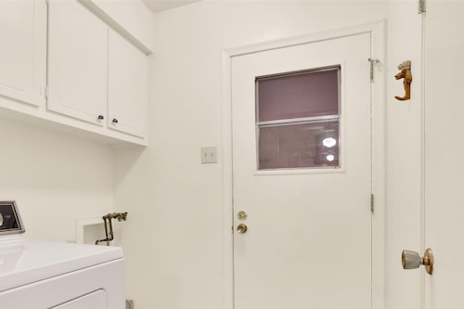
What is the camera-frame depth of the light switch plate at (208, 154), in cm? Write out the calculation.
Edge pixels: (208, 146), (208, 163)
Physical size across the line of sight: about 12.1 cm
Apparent size = 163 - 146 = 17 px
Focal length: about 300 px
Depth = focal length * physical size / apparent size = 300 * 12.1 / 17 = 213.5 cm
